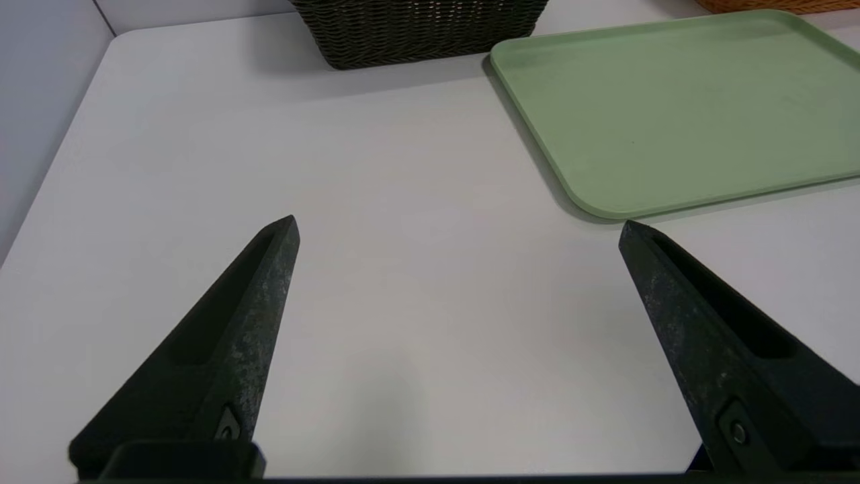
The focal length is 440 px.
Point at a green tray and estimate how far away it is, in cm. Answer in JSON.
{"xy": [694, 111], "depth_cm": 40.2}
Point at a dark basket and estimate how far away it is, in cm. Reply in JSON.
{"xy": [371, 32], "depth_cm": 43.1}
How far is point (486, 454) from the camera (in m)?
0.23
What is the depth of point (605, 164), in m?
0.36
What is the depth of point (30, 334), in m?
0.28
